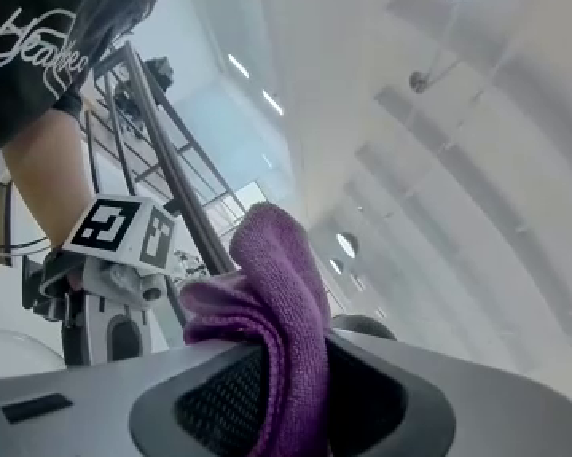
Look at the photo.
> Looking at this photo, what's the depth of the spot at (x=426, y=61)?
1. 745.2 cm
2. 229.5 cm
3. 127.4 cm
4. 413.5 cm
2
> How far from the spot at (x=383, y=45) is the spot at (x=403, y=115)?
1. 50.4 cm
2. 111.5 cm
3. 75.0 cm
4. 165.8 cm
2
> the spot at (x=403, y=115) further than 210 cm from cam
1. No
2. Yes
2
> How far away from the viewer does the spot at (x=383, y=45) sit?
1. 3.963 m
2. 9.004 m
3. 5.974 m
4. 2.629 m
4
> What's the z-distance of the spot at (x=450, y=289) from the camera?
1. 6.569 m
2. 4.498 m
2
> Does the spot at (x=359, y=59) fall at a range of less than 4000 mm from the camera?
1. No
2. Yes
2
